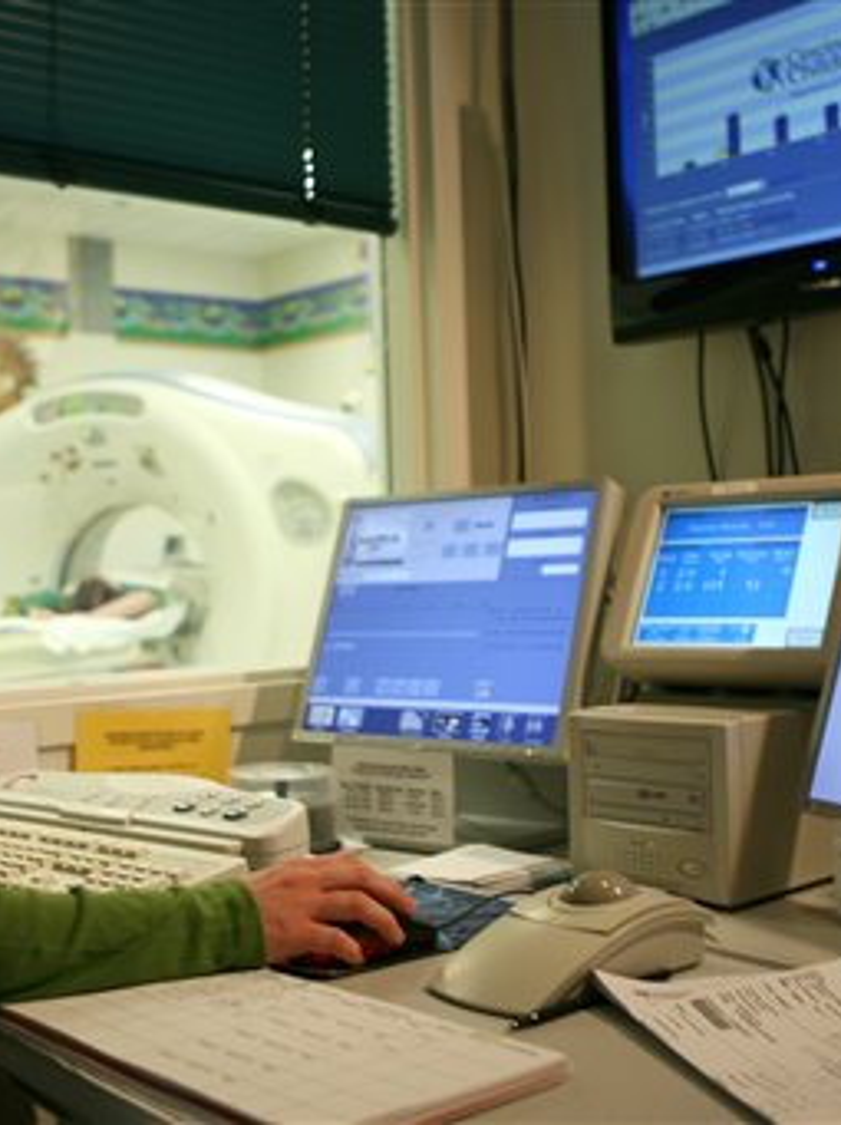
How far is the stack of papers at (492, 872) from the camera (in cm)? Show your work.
Edge pixels: (391, 869), (570, 867)
Physical size ≈ 19.0 cm
Size in the image = √((570 - 391)² + (869 - 867)²) = 179 px
Focal length ≈ 1360 px
Distance from the camera = focal length × physical size / size in the image = 1360 × 19.0 / 179 = 144.4 cm
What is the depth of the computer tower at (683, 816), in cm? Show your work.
Edge pixels: (568, 825), (830, 825)
Physical size ≈ 26.2 cm
Size in the image = 830 - 568 = 262 px
Distance from the camera = focal length × physical size / size in the image = 1360 × 26.2 / 262 = 136.0 cm
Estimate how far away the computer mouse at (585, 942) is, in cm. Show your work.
Edge pixels: (428, 988), (694, 903)
Physical size ≈ 21.5 cm
Size in the image = √((694 - 428)² + (988 - 903)²) = 279 px
Distance from the camera = focal length × physical size / size in the image = 1360 × 21.5 / 279 = 104.8 cm
